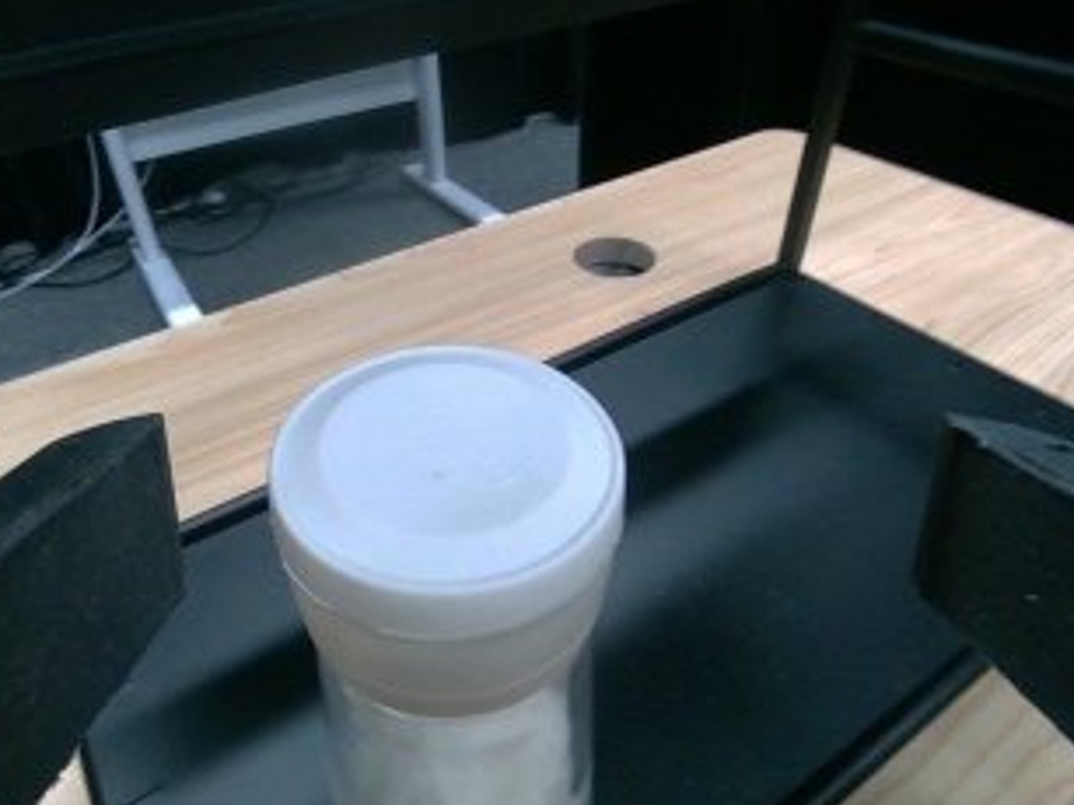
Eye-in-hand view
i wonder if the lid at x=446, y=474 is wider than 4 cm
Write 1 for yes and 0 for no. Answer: 1
